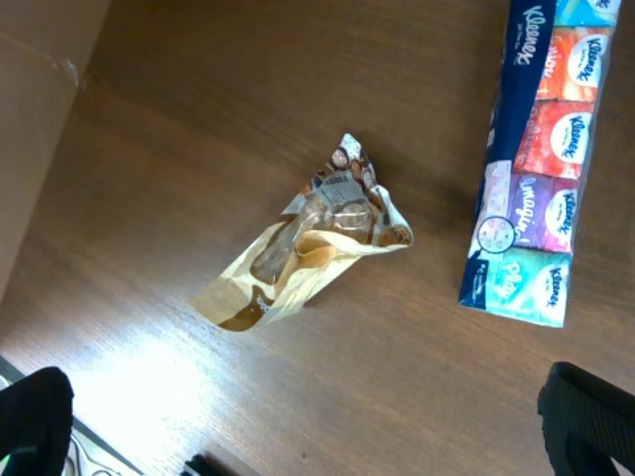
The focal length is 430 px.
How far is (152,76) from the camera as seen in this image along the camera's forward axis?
1.674ft

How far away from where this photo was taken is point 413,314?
1.272 feet

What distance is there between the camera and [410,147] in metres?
0.40

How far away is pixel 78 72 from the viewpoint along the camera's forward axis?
0.55 meters

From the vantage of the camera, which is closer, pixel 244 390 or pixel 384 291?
pixel 384 291

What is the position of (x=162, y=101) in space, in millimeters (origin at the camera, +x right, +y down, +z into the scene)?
(-181, -160, 503)

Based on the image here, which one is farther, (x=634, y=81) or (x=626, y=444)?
(x=634, y=81)

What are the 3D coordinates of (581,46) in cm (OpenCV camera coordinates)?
(18.6, -13.5, 29.7)

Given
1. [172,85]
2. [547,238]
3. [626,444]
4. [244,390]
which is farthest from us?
[172,85]

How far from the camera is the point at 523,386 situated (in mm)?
352

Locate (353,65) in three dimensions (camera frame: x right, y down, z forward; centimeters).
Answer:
(3.6, -17.0, 42.1)

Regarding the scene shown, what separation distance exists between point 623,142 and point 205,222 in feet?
1.30

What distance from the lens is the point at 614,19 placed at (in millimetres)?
294

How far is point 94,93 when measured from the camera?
54.2 centimetres

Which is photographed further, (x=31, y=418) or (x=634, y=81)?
(x=634, y=81)

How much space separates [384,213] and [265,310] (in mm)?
132

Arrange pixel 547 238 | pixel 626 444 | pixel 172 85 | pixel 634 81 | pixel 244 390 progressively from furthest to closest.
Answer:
pixel 172 85 > pixel 244 390 > pixel 634 81 > pixel 547 238 > pixel 626 444

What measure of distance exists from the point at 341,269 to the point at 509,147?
0.18 meters

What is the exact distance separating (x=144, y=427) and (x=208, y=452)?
0.09 meters

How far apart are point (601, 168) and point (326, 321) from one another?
0.27 m

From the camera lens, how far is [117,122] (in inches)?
20.69

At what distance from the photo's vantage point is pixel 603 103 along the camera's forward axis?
342 mm
